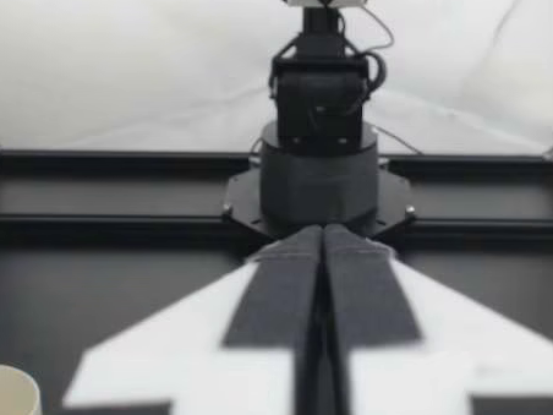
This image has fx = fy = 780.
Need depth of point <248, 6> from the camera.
34.1 in or so.

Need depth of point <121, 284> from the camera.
27.0 in or so.

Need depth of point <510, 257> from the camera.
28.0 in or so.

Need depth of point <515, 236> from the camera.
29.1 in or so.

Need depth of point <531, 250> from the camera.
28.4 in or so.

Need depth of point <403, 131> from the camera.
36.4 in or so.

